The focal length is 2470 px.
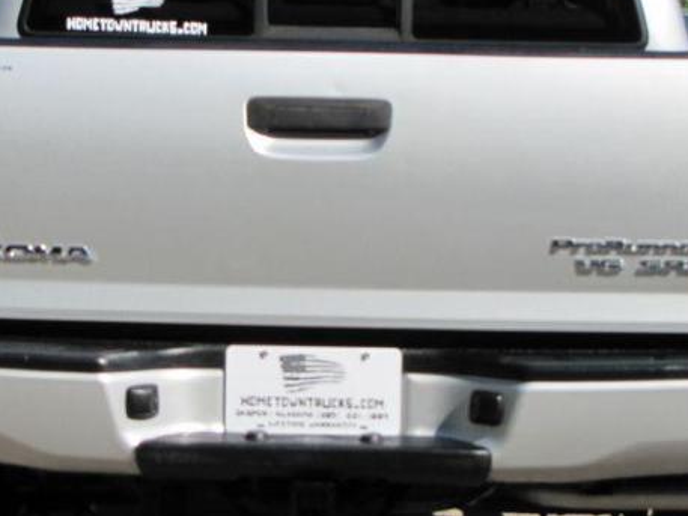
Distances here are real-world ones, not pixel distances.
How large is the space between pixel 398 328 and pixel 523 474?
39 centimetres

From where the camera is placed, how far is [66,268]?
495 cm

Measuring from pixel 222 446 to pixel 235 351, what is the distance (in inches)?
7.9

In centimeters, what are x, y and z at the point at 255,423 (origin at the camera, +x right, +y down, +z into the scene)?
(-18, 33, 494)

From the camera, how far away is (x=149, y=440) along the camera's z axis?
16.1 feet

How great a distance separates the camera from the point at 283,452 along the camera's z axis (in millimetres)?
4880

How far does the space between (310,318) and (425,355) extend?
0.24 meters

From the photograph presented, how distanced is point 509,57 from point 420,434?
772mm

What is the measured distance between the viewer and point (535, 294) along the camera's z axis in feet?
16.2

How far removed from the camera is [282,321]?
4.96 meters

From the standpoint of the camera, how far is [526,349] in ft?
16.4

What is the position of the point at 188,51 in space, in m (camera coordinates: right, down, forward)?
(-0.31, -0.41, 4.92)

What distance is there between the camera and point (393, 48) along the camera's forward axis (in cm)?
495

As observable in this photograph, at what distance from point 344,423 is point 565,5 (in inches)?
69.3

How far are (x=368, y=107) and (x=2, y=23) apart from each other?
4.76 ft

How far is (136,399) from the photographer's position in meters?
4.90

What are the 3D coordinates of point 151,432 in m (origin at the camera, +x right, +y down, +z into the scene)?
(-0.38, 0.35, 4.92)

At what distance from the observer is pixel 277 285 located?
494 centimetres
